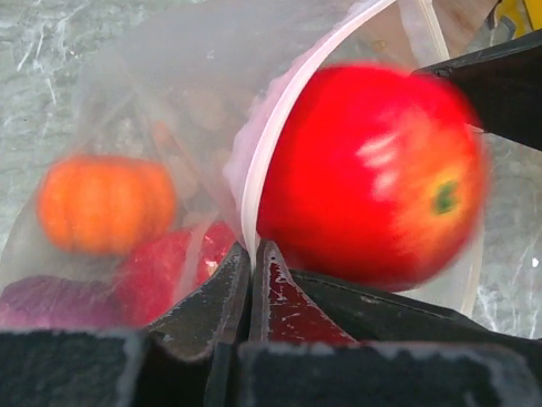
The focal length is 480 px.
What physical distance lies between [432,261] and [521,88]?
0.211 ft

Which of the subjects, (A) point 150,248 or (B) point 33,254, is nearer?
(A) point 150,248

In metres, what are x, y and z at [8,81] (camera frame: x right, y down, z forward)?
(-0.183, -0.085, 0.332)

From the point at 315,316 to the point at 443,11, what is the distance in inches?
19.78

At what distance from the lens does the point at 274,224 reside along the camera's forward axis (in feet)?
0.460

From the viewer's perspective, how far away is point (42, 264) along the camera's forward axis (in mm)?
300

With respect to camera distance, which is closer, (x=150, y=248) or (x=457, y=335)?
(x=457, y=335)

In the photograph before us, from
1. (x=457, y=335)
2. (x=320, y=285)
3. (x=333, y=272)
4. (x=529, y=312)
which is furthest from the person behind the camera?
(x=529, y=312)

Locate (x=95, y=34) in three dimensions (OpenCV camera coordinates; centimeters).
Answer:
(-13.4, -12.9, 36.4)

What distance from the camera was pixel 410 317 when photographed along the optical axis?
0.324 feet

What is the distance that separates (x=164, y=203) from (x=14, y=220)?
0.114 m

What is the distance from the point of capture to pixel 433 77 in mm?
166

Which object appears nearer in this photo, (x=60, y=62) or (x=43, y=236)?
(x=43, y=236)

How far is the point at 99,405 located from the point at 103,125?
321 mm

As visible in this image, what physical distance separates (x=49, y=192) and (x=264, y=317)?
23.6cm

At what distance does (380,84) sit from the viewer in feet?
0.448

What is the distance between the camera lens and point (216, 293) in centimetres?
9.8

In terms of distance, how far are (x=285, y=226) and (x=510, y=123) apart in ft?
0.297

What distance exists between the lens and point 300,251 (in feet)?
0.458

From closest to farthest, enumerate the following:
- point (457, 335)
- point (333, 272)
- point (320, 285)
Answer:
point (457, 335)
point (320, 285)
point (333, 272)

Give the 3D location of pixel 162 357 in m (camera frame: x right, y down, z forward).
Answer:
(-0.009, 0.012, 0.039)

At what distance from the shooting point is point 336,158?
130 millimetres

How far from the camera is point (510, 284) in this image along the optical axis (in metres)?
0.462
